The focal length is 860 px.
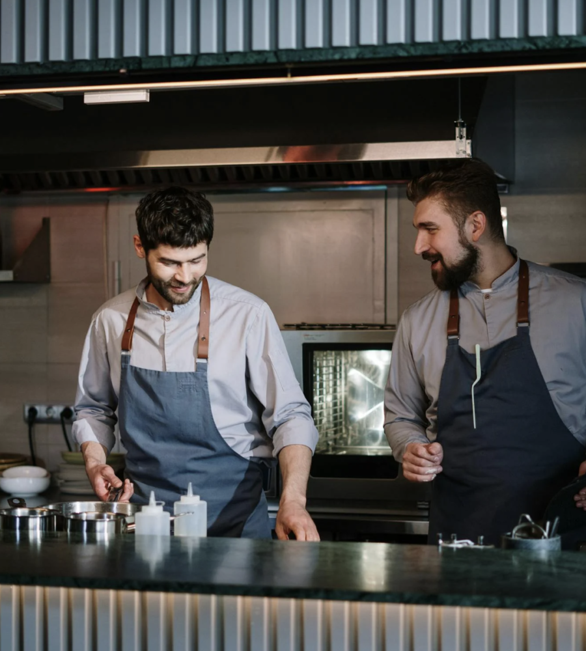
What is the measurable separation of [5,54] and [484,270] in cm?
142

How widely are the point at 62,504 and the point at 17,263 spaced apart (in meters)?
2.44

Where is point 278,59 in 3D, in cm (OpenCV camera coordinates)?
(-3, -49, 159)

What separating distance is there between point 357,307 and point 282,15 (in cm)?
245

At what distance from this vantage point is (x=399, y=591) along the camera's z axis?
1356mm

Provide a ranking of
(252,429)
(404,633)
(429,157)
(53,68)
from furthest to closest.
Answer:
(429,157), (252,429), (53,68), (404,633)

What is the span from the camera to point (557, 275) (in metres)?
2.50

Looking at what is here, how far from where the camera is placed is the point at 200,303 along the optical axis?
246cm

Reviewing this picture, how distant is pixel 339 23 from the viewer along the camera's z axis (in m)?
1.57

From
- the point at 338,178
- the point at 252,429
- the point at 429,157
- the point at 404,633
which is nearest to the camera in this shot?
the point at 404,633

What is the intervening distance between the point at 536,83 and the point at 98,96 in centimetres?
268

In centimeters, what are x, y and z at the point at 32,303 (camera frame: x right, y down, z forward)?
(-129, -11, 426)

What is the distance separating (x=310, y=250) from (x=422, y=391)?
157cm

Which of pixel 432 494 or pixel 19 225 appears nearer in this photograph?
pixel 432 494

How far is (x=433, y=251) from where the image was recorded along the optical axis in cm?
247

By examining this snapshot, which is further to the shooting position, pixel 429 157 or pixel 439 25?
pixel 429 157

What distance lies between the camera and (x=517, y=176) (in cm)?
388

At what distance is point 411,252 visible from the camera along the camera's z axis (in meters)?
3.91

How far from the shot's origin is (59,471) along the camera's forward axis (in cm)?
408

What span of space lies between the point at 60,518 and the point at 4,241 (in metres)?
2.71

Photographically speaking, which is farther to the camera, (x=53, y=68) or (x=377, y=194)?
(x=377, y=194)

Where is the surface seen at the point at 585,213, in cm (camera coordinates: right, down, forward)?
(131, -50, 385)

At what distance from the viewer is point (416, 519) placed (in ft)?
10.6
